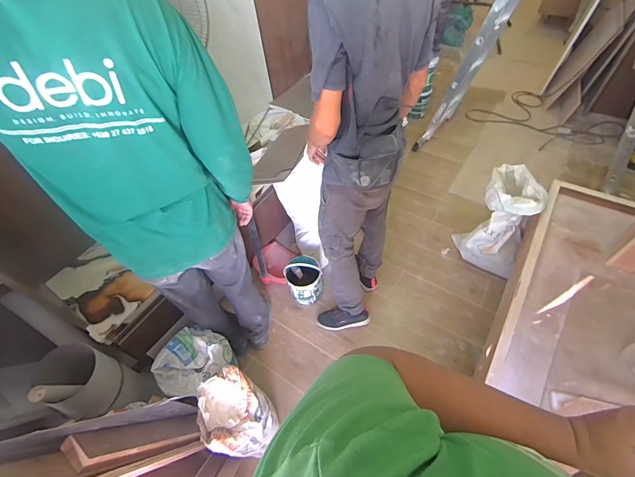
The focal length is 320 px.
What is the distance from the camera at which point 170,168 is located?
2.276 ft

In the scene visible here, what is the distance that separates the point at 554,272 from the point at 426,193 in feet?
2.889

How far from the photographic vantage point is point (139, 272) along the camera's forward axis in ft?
2.860

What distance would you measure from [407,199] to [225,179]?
1.443 metres

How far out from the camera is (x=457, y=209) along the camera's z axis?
194.2 centimetres

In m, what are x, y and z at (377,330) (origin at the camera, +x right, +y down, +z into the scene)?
(0.299, 0.457, 1.546)

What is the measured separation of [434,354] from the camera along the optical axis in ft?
4.708

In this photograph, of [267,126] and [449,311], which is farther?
[267,126]

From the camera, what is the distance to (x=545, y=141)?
219.7cm

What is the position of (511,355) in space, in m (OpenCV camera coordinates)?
(0.651, 0.393, 1.049)

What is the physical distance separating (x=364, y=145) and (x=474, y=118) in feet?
6.700

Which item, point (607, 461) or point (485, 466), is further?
point (607, 461)

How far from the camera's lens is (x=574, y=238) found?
50.76 inches

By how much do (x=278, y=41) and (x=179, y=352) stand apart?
1690 millimetres

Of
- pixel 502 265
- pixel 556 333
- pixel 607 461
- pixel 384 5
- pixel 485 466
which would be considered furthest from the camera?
pixel 502 265

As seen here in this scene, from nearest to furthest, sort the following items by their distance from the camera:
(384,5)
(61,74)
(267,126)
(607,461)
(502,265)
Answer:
(607,461), (61,74), (384,5), (502,265), (267,126)

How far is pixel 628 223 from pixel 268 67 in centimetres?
188.5

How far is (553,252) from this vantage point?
1.286 m

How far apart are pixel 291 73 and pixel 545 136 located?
1794 millimetres

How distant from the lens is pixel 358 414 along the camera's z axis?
0.209 meters

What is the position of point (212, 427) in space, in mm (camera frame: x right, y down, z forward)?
(-332, 600, 984)

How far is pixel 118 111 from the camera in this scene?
0.551m

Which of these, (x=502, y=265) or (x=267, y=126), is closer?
(x=502, y=265)
